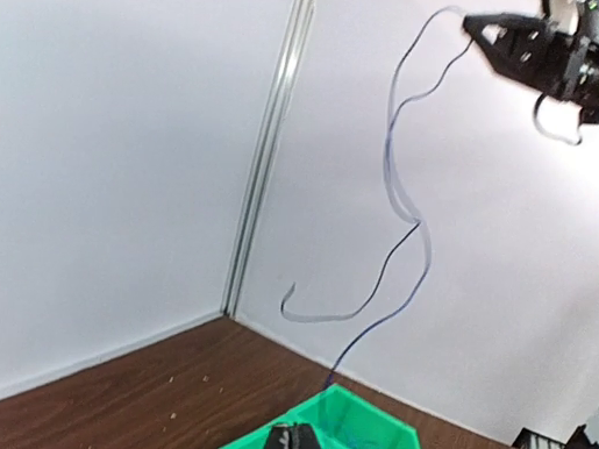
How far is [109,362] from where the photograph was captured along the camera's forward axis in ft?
1.844

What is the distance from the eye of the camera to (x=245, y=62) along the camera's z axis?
0.705 meters

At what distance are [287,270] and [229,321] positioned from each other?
6.68 inches

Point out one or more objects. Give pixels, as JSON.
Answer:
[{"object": "hanging cable", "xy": [389, 145]}]

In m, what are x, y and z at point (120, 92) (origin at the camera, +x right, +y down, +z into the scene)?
(-0.251, -0.188, 0.491)

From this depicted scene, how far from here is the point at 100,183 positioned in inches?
20.07

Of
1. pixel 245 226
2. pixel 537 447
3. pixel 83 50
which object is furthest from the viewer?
pixel 245 226

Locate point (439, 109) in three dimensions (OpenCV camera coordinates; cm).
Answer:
(25.8, -21.2, 67.2)

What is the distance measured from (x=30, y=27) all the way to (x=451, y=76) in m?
0.672

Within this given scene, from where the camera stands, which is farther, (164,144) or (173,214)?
(173,214)

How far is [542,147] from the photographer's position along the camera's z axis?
587 mm

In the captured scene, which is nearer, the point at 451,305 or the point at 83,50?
the point at 83,50

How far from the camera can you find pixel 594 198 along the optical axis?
0.546 m

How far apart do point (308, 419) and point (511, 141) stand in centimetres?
56.2

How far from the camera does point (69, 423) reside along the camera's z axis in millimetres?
403

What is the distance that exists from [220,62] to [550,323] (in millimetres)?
757

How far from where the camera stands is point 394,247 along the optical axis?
2.394ft

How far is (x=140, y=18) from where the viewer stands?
1.543 feet
